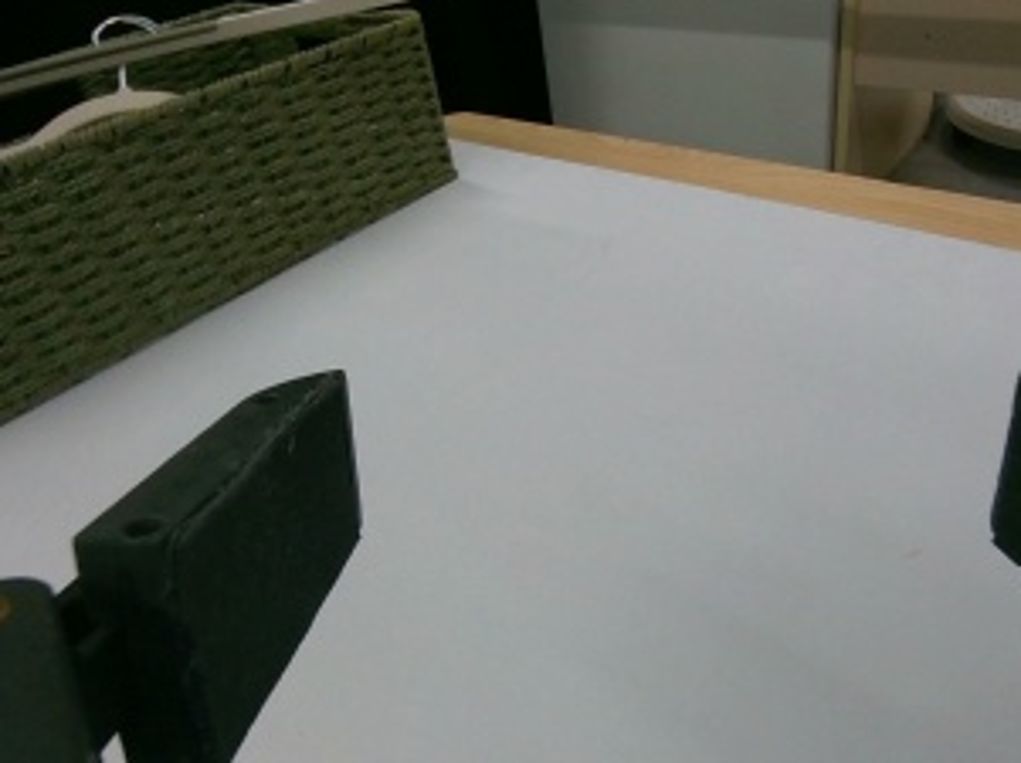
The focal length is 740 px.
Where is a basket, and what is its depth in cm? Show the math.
Pixel: (69, 245)
Edges: (95, 127), (196, 316)
Span in the image = √((196 - 95)² + (316 - 127)²) = 214 px
Real span ≈ 11.5 cm
Distance from the camera = focal length · real span / span in the image = 740 · 11.5 / 214 = 39.8 cm
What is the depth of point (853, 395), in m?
0.324
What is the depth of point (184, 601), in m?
0.061
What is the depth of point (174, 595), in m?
0.060
